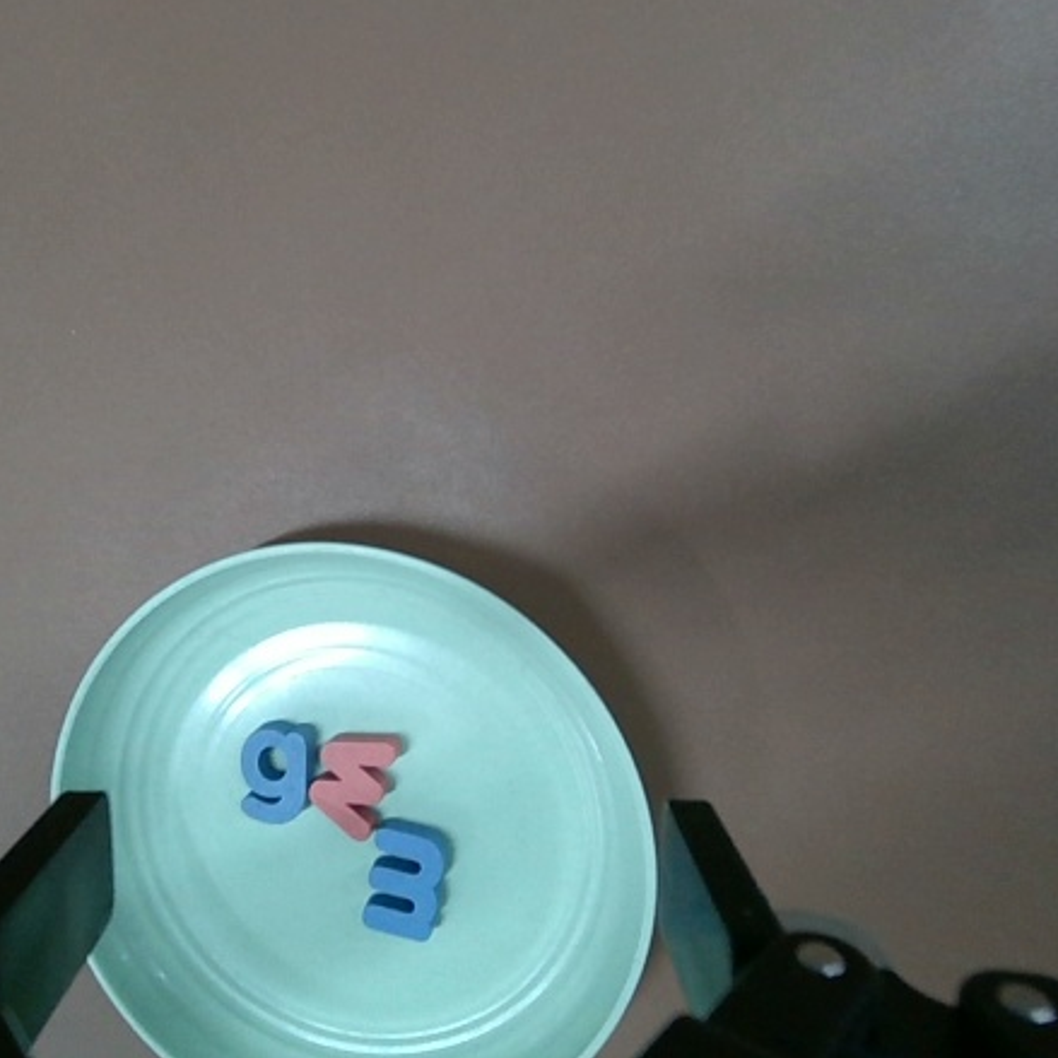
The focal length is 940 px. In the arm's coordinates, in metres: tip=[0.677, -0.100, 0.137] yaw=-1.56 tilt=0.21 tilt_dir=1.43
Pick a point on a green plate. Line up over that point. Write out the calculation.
Green plate: pixel (234, 953)
Spot straight below the gripper: (502, 664)
Gap right in the image ≈ -0.098 m
Gap up in the image ≈ -0.108 m
Image right, in the arm's axes = (cos(yaw), sin(yaw)) = (cos(-1.56), sin(-1.56)) = (0.011, -1.000)
Image up, in the arm's axes = (-sin(yaw), cos(yaw)) = (1.000, 0.011)
Move = gap right × image right + gap up × image up = -0.098 × (0.011, -1.000) + (-0.108) × (1.000, 0.011) = (-0.109, 0.097) m
New position = tip + move = (0.677, -0.100) + (-0.109, 0.097) = (0.568, -0.003) m
Distance to move = √((-0.109)² + 0.097²) = 0.146 m
Lined up before moving (within 0.02 m)? 0.146 ≥ 0.02, so no
